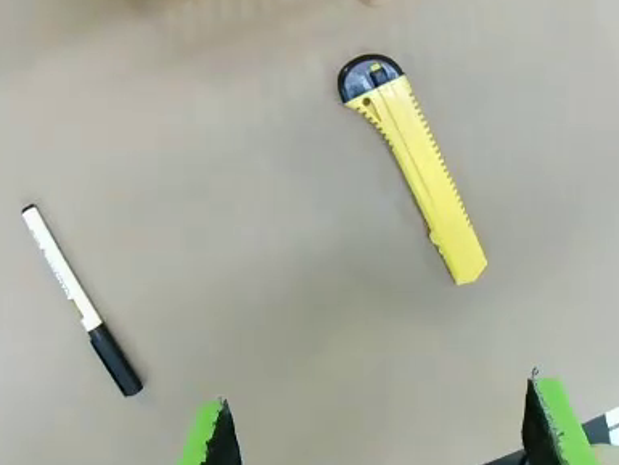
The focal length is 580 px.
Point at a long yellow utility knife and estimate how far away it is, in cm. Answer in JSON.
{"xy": [375, 89], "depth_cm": 31.2}
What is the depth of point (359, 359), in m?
0.355
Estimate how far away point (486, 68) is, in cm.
32.3
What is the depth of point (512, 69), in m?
0.323
